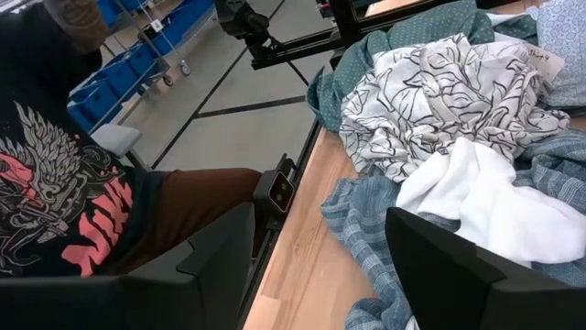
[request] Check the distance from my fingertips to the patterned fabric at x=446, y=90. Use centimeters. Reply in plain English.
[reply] The gap between the jaw tips and the patterned fabric at x=446, y=90 is about 28.7cm.
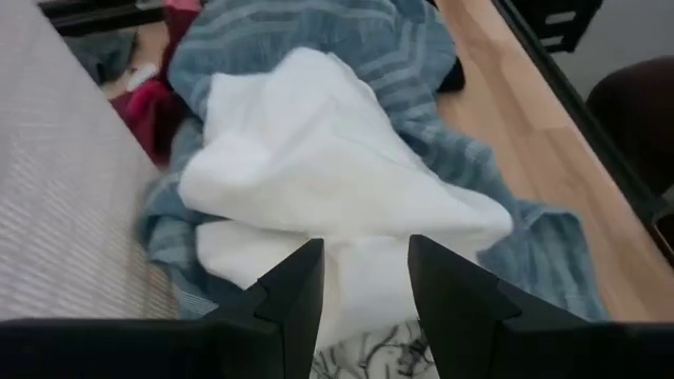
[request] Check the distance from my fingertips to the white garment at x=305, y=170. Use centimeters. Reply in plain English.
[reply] The gap between the jaw tips and the white garment at x=305, y=170 is about 6.8cm.
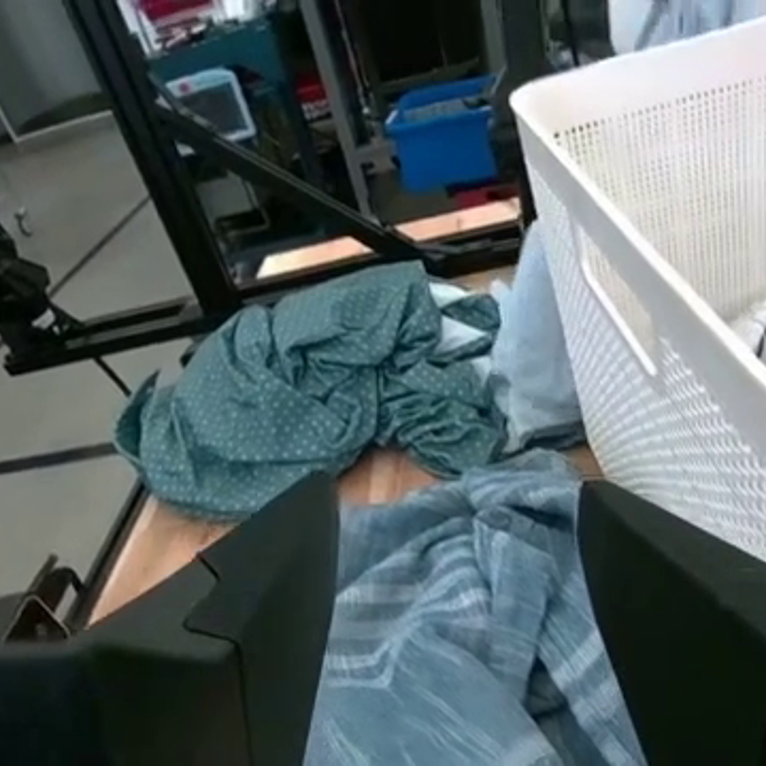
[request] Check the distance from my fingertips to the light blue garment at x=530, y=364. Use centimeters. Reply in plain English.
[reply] The gap between the jaw tips and the light blue garment at x=530, y=364 is about 35.3cm.
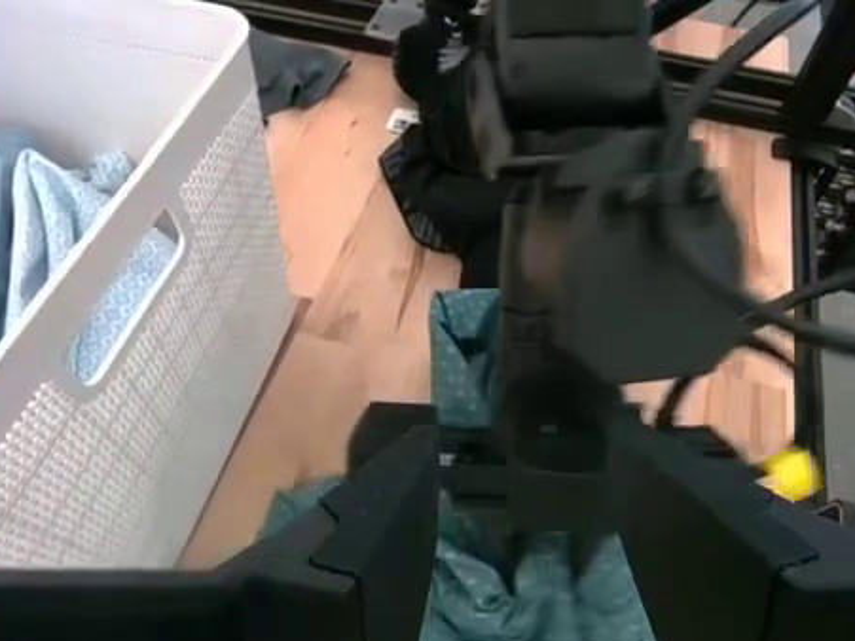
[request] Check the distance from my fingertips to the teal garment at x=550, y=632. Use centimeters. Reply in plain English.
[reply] The gap between the jaw tips and the teal garment at x=550, y=632 is about 23.1cm.
